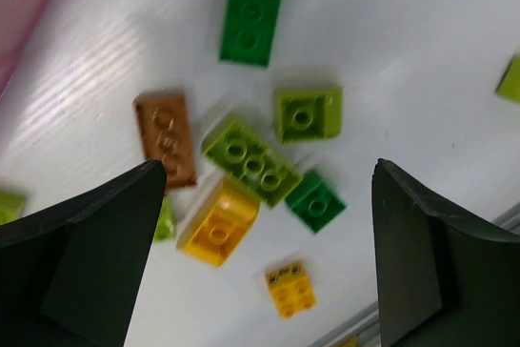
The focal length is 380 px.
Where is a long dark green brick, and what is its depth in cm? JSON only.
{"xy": [252, 9], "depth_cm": 22.3}
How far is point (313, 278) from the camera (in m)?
0.310
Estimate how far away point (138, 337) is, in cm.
29.5
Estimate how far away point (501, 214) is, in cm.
32.7
